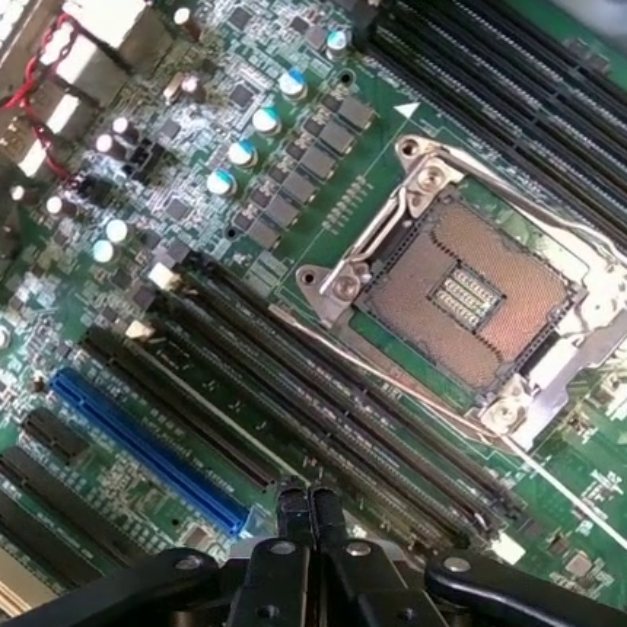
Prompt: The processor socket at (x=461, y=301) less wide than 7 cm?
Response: No.

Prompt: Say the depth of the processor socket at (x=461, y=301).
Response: Looks like 20.0 cm.

